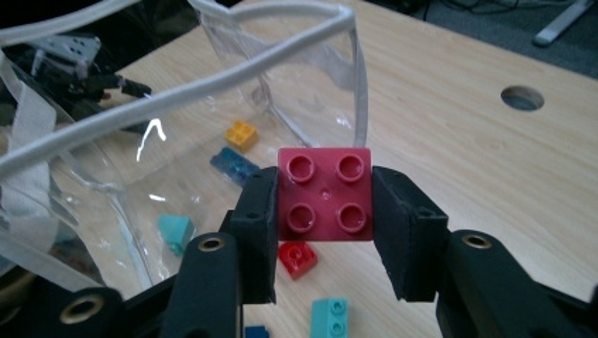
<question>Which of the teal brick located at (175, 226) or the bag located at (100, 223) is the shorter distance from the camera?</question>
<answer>the teal brick</answer>
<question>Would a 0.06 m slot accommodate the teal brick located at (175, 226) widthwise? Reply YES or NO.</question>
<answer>YES</answer>
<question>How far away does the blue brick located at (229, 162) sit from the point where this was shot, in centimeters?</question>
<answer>38 cm</answer>
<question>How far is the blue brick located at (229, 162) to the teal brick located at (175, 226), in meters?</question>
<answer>0.10 m</answer>
